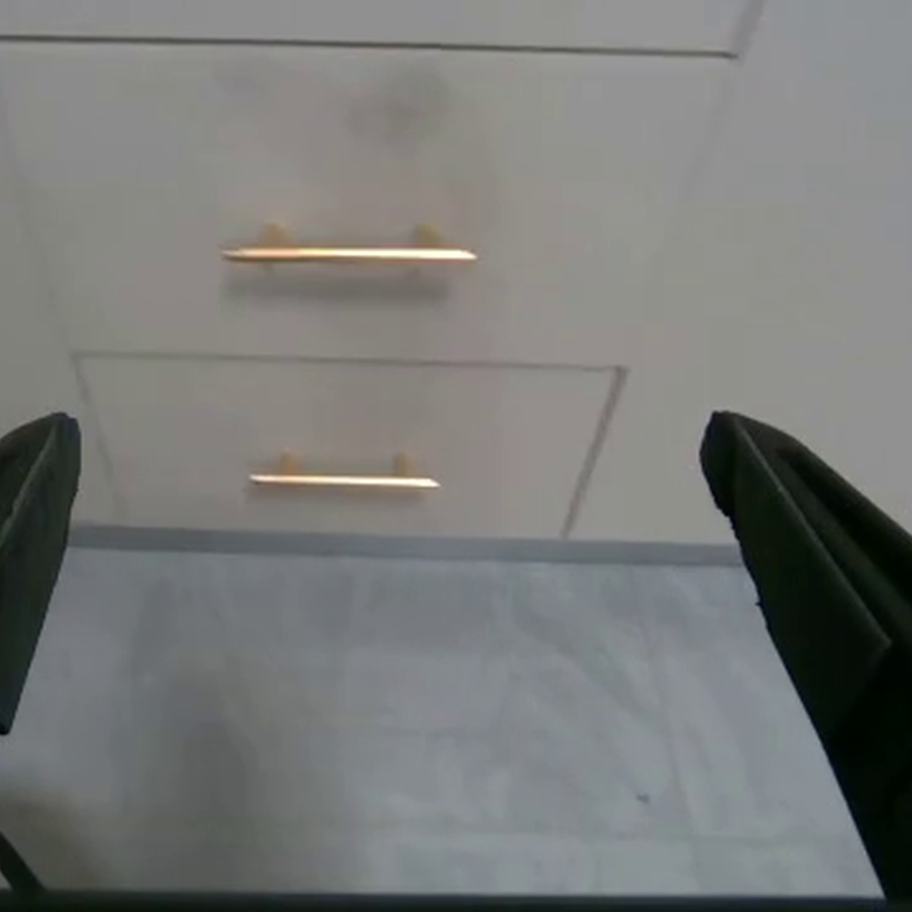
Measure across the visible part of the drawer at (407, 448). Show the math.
Real size ≈ 36.8 cm
Endpoints: (105, 440), (586, 454)
Size in pixels = √((586 − 105)² + (454 − 440)²) = 481 px
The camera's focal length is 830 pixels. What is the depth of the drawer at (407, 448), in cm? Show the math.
Depth = focal length × real size ÷ size in pixels = 830 × 36.8 ÷ 481 = 63.5 cm
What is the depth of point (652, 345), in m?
0.549
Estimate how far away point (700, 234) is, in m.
0.484
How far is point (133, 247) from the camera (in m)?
0.503
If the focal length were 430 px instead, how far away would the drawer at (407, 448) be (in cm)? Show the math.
Depth = focal length × real size ÷ size in pixels = 430 × 36.8 ÷ 481 = 32.9 cm
